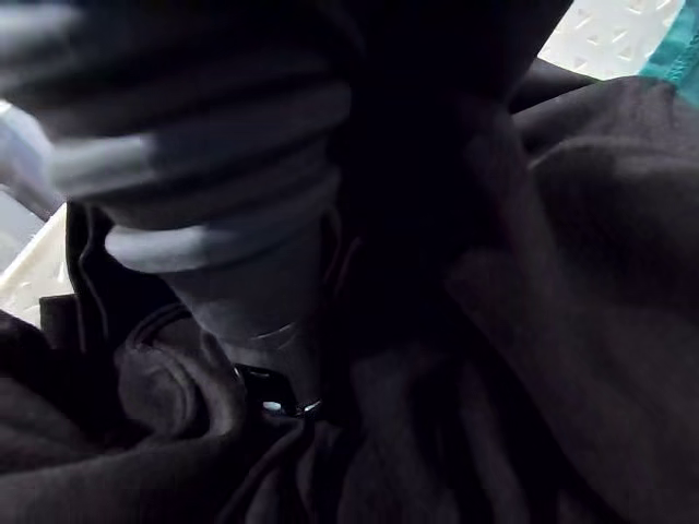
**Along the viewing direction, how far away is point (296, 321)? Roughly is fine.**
About 75 mm.

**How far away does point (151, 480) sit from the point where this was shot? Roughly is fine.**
About 61 mm.

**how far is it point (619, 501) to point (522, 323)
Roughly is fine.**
About 39 mm.

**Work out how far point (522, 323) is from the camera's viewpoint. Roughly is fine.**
About 79 mm.

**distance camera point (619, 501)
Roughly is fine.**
About 65 mm.

